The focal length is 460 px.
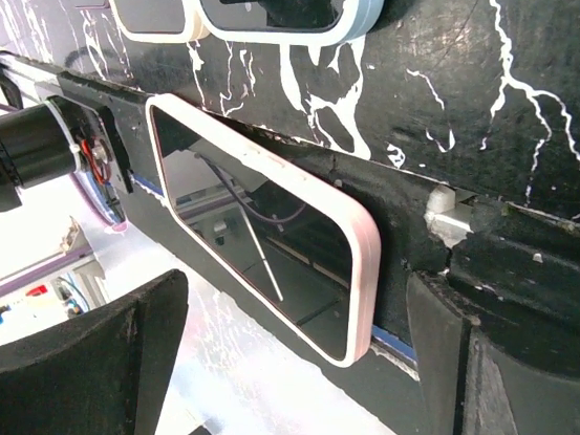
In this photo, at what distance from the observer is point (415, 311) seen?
13.5 centimetres

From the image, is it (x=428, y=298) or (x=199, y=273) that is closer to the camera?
(x=428, y=298)

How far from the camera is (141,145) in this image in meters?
0.32

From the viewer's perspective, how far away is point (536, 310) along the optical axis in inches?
4.53

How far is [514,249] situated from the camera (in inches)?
4.48

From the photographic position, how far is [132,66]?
256 mm

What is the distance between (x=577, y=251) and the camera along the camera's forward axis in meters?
0.10

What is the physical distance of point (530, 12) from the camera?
0.275 ft

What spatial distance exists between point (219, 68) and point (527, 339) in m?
0.15

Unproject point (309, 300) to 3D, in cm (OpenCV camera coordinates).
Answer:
(0.8, 3.3, 17.9)

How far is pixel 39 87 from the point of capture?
477 mm

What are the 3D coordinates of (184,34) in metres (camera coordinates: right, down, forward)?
(-0.038, -0.066, 0.168)

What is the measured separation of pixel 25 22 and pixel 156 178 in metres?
0.21

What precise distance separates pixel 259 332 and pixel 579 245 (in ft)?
0.69

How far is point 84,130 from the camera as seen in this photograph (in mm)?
381

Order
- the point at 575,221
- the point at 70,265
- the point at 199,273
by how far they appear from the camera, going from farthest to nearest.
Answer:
the point at 70,265 → the point at 199,273 → the point at 575,221

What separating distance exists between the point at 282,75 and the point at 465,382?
11.0 cm

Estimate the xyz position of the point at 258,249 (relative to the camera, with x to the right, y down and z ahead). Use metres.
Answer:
(-0.013, 0.014, 0.198)

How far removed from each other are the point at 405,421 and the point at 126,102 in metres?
0.25

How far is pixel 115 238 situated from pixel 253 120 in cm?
39.2

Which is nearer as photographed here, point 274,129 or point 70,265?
point 274,129

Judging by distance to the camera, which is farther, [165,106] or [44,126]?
[44,126]

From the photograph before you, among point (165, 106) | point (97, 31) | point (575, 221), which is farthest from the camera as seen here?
point (97, 31)
